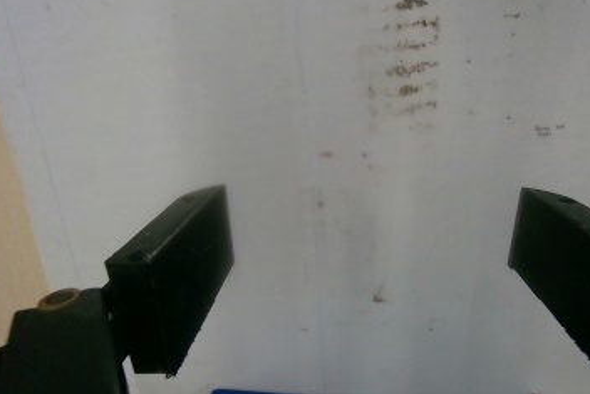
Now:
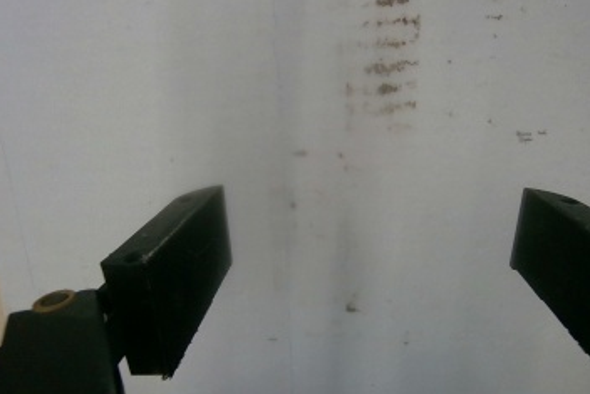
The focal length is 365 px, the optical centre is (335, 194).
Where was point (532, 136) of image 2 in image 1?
[550, 130]
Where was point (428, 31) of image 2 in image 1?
[447, 32]
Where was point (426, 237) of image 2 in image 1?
[448, 230]
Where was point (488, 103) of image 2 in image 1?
[507, 99]
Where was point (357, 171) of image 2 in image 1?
[381, 170]
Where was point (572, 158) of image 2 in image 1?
out of view
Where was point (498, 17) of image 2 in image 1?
[516, 15]
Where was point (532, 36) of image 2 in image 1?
[549, 32]
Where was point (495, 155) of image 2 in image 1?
[514, 149]
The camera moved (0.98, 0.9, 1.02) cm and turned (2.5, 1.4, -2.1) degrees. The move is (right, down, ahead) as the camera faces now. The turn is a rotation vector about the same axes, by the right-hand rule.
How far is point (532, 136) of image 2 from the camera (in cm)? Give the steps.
In image 1: (550, 130)
Lens distortion: small
Without the rotation = (550, 130) rotated by (-2.5, -1.4, 2.1) degrees = (539, 155)
Shift in y = 155 - 136 = 19 px
Pixels from centre = 155 - 194 = -39 px
Depth = (focal length · move down - pixels from centre · move ahead) / shift = (365 · 0.9 - (-39) · 1.02) / 19 = (328.5 - (-39.78)) / 19 = 368.28 / 19 = 19.4 cm
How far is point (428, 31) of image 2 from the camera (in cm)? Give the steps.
In image 1: (447, 32)
Lens distortion: small
Without the rotation = (447, 32) rotated by (-2.5, -1.4, 2.1) degrees = (441, 56)
Shift in y = 56 - 31 = 25 px
Pixels from centre = 56 - 194 = -138 px
Depth = (focal length · move down - pixels from centre · move ahead) / shift = (365 · 0.9 - (-138) · 1.02) / 25 = (328.5 - (-140.76)) / 25 = 469.26 / 25 = 18.8 cm
